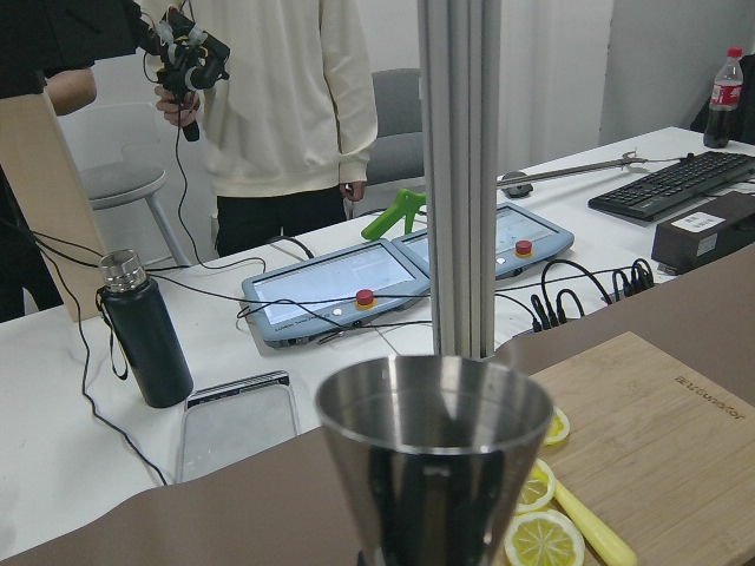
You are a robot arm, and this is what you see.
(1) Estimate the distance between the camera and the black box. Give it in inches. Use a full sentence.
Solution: The distance between the camera and the black box comes out to 36.7in.
